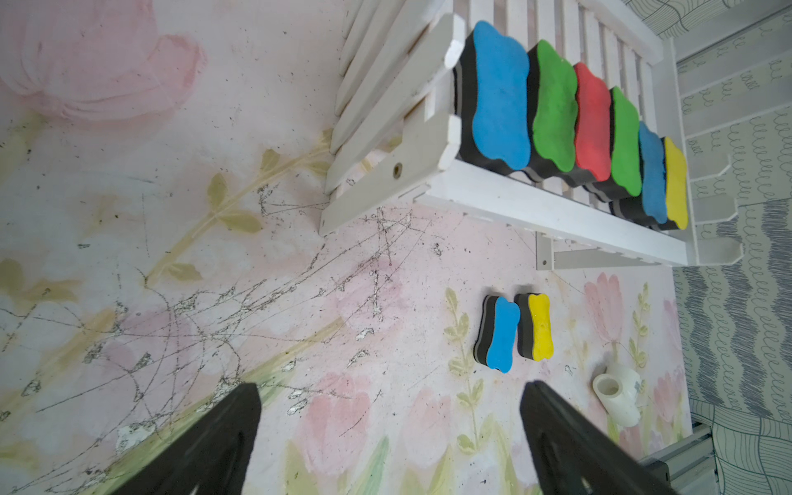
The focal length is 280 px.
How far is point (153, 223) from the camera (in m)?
0.190
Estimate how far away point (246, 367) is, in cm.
20.5
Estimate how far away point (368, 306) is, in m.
0.254
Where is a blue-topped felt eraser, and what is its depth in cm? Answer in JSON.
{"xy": [493, 98], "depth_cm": 13.6}
